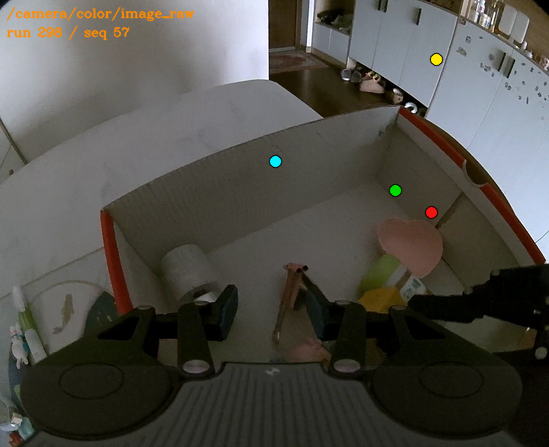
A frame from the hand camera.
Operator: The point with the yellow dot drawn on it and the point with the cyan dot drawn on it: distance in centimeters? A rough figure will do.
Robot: about 177 centimetres
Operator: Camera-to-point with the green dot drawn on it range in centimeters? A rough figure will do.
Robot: about 26 centimetres
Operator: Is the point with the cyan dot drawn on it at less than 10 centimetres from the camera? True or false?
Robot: false
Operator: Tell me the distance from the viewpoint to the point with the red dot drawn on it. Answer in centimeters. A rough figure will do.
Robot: about 22 centimetres
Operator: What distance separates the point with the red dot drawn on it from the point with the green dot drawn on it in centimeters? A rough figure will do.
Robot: about 5 centimetres
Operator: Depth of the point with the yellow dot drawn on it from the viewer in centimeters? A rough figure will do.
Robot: about 113 centimetres
